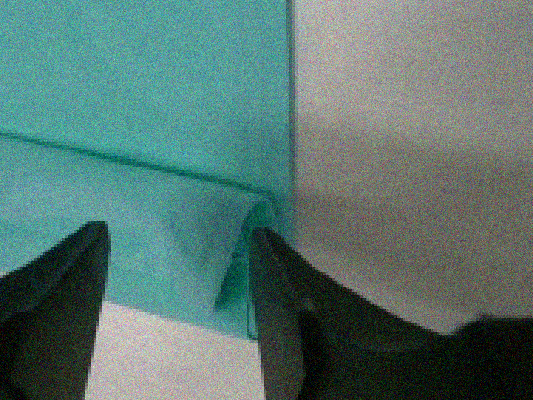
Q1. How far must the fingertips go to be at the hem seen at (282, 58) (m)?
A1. 0.070

